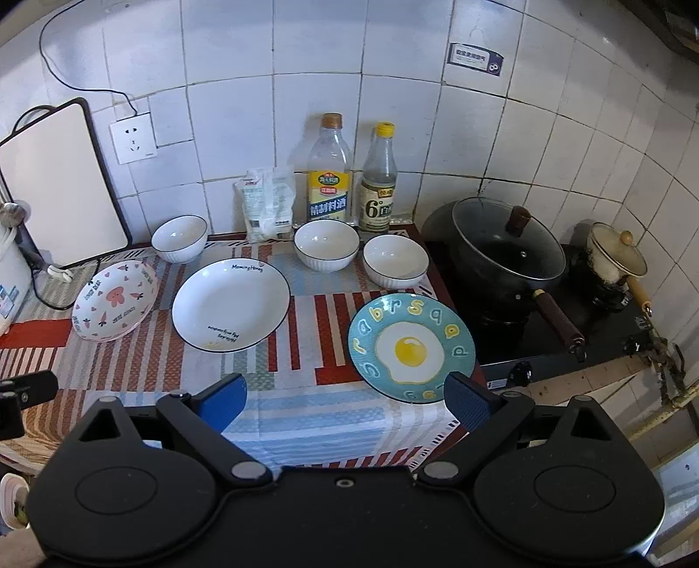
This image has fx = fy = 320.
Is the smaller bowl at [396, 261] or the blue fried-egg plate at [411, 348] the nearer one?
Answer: blue fried-egg plate
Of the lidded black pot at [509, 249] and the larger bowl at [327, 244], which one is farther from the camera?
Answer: larger bowl
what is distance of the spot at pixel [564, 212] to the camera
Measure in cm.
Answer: 75
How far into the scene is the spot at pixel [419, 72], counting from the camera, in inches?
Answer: 18
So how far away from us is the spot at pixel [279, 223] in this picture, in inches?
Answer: 24
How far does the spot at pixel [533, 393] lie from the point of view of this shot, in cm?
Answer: 61
